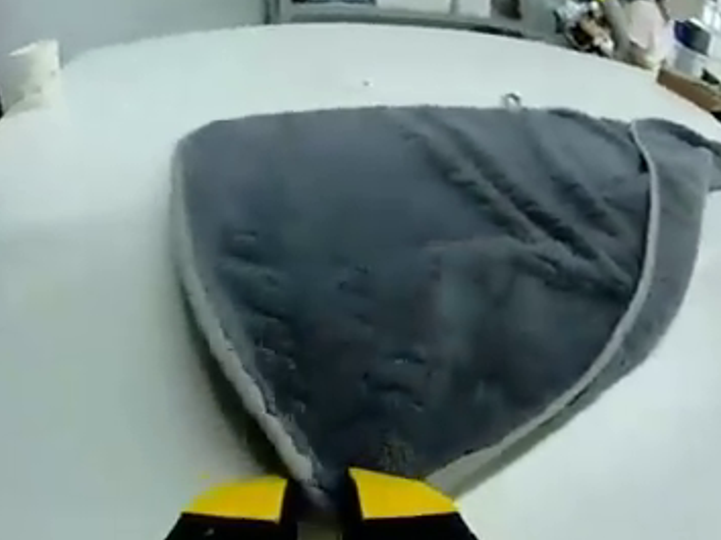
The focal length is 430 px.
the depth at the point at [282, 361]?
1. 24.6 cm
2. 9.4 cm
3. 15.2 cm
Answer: 3
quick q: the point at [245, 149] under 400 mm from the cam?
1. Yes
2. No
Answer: 1
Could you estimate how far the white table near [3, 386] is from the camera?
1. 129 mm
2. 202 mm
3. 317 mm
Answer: 1
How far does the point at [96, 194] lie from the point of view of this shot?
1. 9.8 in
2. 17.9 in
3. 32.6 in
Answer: 1
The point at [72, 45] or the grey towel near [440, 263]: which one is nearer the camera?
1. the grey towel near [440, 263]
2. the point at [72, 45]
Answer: 1
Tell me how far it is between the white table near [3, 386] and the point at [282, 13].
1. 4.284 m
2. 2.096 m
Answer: 2
